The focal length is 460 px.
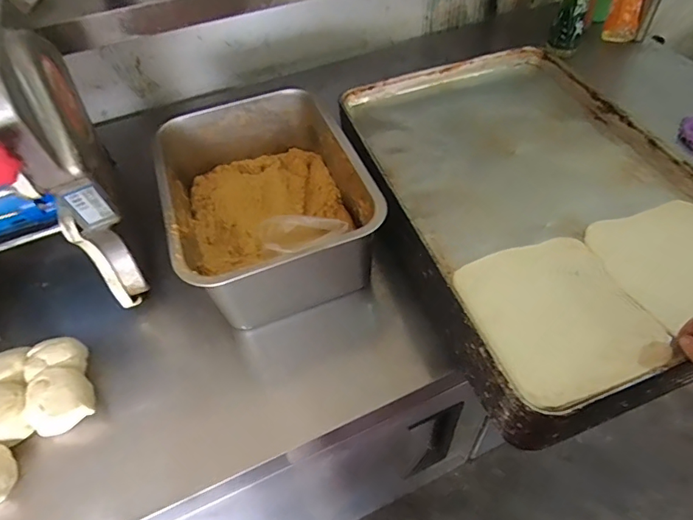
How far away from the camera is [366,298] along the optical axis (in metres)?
0.703

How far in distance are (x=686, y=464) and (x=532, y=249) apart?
1.071m

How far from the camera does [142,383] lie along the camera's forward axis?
0.730 m

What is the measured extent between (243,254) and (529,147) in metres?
0.465

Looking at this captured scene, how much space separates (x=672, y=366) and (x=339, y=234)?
37.7cm

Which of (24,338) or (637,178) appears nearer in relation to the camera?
(637,178)

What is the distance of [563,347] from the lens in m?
0.494

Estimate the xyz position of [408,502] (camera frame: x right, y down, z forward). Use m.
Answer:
(0.168, 0.647, 1.230)

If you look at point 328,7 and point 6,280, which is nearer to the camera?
point 6,280

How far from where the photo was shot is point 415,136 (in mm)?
742

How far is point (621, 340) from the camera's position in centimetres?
49.9

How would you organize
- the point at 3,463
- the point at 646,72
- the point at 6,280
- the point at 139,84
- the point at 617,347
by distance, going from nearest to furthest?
the point at 617,347, the point at 3,463, the point at 6,280, the point at 139,84, the point at 646,72

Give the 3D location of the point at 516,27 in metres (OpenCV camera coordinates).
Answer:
(0.467, -0.635, 1.241)

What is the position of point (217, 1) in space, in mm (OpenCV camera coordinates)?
(-186, -376, 683)

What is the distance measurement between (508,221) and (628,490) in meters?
1.034

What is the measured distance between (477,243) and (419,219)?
83mm

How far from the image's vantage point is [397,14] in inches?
42.64

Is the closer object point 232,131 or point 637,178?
point 637,178

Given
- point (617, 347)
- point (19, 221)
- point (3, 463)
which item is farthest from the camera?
point (19, 221)

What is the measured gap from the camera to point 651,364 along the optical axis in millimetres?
475

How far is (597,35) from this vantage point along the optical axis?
3.564 feet

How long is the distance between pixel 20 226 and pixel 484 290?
62.8 cm

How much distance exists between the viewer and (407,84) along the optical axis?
0.813 m
